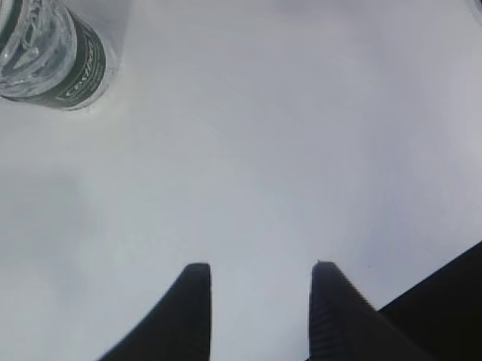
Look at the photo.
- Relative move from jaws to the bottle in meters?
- left: 0.109 m; up: 0.051 m; forward: 0.118 m
